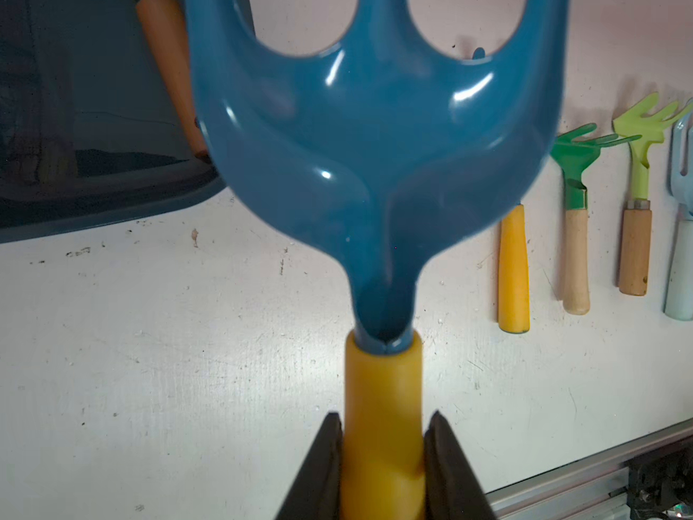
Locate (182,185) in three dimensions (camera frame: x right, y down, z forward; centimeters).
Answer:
(-9.8, -4.3, 22.5)

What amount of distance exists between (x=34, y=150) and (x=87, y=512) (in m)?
0.204

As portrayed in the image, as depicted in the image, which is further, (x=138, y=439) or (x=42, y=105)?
(x=138, y=439)

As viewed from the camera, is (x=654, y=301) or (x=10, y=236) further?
(x=654, y=301)

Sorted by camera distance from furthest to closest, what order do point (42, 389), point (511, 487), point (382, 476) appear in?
point (511, 487), point (42, 389), point (382, 476)

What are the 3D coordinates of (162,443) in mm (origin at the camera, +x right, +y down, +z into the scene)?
(-117, 110, 250)

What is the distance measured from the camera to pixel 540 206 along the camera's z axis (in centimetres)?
30.4

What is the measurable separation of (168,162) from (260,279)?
0.088 m

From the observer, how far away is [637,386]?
37.7 cm

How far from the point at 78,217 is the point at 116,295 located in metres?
0.047

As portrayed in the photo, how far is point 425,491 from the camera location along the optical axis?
0.262 ft

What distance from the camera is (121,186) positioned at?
219 mm

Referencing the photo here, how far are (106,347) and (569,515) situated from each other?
1.479 feet

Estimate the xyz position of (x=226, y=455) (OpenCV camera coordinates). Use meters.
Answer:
(-0.081, 0.124, 0.263)

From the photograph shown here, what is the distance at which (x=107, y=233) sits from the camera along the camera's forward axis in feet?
0.729

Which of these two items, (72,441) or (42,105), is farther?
(72,441)

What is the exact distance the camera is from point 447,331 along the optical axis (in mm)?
297

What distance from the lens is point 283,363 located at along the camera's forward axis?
263 millimetres

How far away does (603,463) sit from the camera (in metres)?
0.376

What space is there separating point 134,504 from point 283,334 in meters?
0.133

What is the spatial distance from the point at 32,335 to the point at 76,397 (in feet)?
0.138

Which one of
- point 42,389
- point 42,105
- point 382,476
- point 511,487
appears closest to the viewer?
point 382,476

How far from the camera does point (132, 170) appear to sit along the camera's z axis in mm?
219
